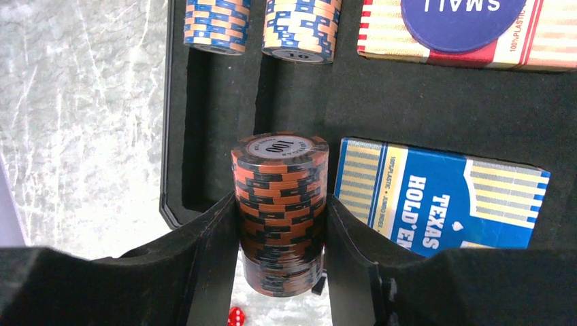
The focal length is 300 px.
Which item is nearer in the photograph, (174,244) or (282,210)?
(174,244)

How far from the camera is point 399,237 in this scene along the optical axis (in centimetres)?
14.8

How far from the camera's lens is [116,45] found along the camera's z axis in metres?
0.269

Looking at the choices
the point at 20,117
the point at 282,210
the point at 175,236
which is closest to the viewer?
the point at 175,236

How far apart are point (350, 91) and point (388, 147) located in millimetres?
35

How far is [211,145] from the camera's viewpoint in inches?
8.35

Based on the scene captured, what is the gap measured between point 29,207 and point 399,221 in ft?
1.480

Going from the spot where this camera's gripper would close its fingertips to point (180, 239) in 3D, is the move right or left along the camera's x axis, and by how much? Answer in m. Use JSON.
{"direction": "left", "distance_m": 0.027}

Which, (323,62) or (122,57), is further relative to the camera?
(122,57)

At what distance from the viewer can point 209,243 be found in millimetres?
89

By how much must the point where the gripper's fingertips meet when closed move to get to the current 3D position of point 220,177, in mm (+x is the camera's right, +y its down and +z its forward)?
(-48, -7, 66)

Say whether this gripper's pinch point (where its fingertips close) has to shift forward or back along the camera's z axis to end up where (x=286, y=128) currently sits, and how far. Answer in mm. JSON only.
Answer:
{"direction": "forward", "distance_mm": 41}

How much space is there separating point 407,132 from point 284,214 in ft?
0.255

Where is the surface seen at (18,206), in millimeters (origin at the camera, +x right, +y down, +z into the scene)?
(-358, 59, 381)

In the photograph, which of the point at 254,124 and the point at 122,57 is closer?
the point at 254,124

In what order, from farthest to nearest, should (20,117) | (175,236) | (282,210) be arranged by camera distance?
(20,117)
(282,210)
(175,236)

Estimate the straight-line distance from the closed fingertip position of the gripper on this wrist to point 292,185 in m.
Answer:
0.042

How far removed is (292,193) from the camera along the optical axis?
0.110m

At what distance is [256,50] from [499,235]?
153 mm

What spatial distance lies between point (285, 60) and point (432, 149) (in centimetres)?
9.9

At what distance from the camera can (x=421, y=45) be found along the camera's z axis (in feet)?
0.430

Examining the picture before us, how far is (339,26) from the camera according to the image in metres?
0.150

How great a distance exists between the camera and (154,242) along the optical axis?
8.6 centimetres

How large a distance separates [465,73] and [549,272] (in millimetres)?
127

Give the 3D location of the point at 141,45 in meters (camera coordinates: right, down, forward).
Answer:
(-0.135, -0.103, 0.260)

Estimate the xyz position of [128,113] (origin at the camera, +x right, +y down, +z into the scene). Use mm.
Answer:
(-160, -46, 283)

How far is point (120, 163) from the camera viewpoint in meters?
0.301
